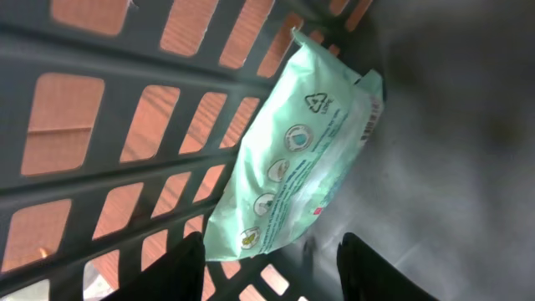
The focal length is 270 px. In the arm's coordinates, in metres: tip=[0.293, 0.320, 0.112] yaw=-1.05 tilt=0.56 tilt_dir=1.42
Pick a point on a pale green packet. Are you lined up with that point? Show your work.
Pale green packet: pixel (305, 137)
Going straight down, the gripper lands at: (314, 202)
Error right in the picture ≈ 0.002 m
Error up in the picture ≈ 0.036 m
Picture right, in the arm's axes = (cos(yaw), sin(yaw)) = (cos(-1.05), sin(-1.05)) = (0.498, -0.867)
Picture up, in the arm's axes = (-sin(yaw), cos(yaw)) = (0.867, 0.498)
Move = error right · picture right + error up · picture up = 0.002 · (0.498, -0.867) + 0.036 · (0.867, 0.498) = (0.032, 0.016) m
Target = tip + move = (0.293, 0.320) + (0.032, 0.016) = (0.325, 0.336) m
Distance to move = √(0.032² + 0.016²) = 0.036 m
Lined up (within 0.02 m)? 0.036 ≥ 0.02, so no
